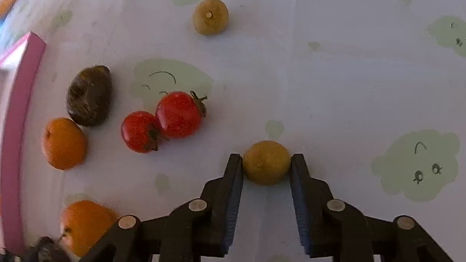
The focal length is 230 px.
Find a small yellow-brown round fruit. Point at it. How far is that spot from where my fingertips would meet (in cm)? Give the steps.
Where the fingertips would meet: pixel (268, 163), depth ≈ 12.9 cm
Small yellow-brown round fruit: pixel (267, 158), depth ≈ 11.0 cm
Forward = object depth - fingertip depth = 11.0 - 12.9 = -1.9 cm
Right of the fingertips ≈ -0.1 cm
Down from the fingertips ≈ -0.8 cm
Straight-line distance = √(forward² + right² + down²) = √((-1.9)² + (-0.1)² + (-0.8)²) = 2.1 cm
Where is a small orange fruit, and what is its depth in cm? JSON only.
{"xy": [66, 131], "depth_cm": 12.0}
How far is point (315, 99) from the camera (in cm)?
13.8
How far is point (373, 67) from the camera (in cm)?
14.1
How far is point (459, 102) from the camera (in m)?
0.125
